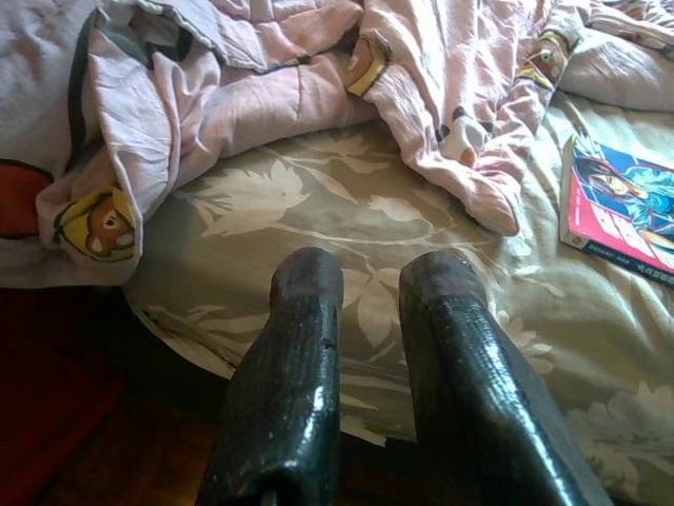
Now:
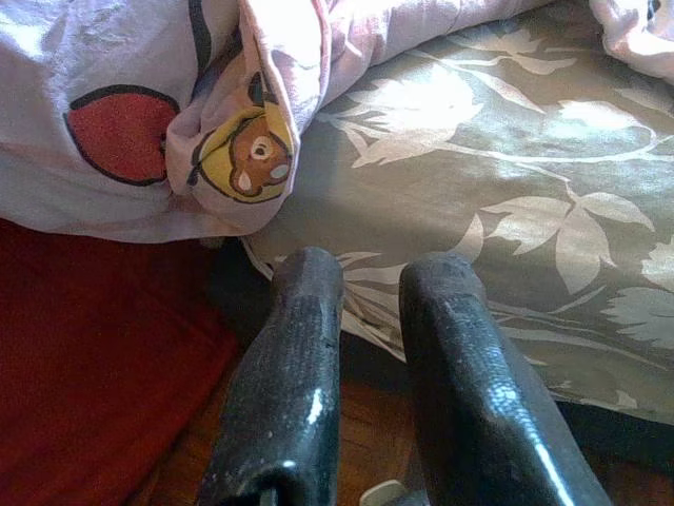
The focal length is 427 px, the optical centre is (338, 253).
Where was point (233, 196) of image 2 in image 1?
[90, 255]
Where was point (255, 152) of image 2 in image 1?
[106, 223]
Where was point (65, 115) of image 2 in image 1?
out of view
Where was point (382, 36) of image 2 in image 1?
[228, 138]
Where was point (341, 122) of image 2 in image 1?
[195, 200]
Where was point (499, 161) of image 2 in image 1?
[317, 239]
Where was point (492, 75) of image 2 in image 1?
[321, 171]
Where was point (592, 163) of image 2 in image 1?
[386, 245]
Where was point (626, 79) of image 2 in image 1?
[422, 183]
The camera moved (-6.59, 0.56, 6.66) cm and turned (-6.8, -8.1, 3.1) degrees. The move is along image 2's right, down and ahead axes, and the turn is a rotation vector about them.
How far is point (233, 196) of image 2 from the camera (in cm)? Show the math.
In image 1: (90, 255)
Lens distortion: small
Without the rotation = (90, 255) rotated by (6.8, 8.1, -3.1) degrees = (163, 217)
Shift in x = 163 - 233 = -70 px
Pixels from centre = 163 - 338 = -175 px
Depth = (focal length · move right - pixels from centre · move ahead) / shift = (427 · (-6.59) - (-175) · 6.66) / (-70) = (-2813.93 - (-1165.5)) / (-70) = -1648.43 / (-70) = 23.5 cm
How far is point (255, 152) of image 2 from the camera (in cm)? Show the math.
In image 1: (106, 223)
Lens distortion: small
Without the rotation = (106, 223) rotated by (6.8, 8.1, -3.1) degrees = (174, 185)
Shift in x = 174 - 255 = -81 px
Pixels from centre = 174 - 338 = -164 px
Depth = (focal length · move right - pixels from centre · move ahead) / shift = (427 · (-6.59) - (-164) · 6.66) / (-81) = (-2813.93 - (-1092.24)) / (-81) = -1721.69 / (-81) = 21.3 cm
